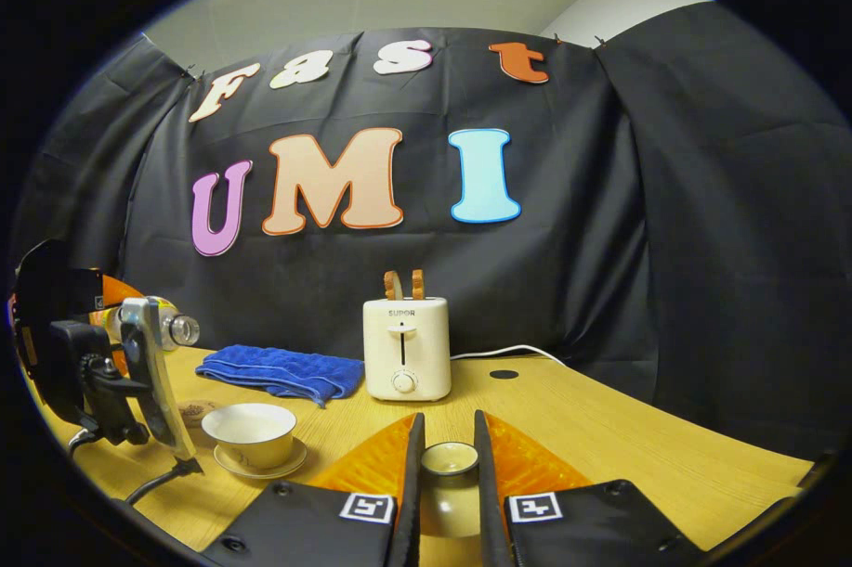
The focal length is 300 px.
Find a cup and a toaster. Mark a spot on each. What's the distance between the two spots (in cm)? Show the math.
Cup: at (249, 431), depth ≈ 19.4 cm
Toaster: at (407, 348), depth ≈ 41.7 cm
Offset across the image ≈ 12.9 cm
Depth offset = 41.7 - 19.4 = 22.3 cm
Total distance = √(offset across the image² + depth offset²) = √(12.9² + 22.3²) = 25.8 cm
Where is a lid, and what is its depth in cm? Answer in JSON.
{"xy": [450, 458], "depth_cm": 11.0}
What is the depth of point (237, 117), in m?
0.67
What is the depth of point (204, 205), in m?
0.66
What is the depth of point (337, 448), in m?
0.27
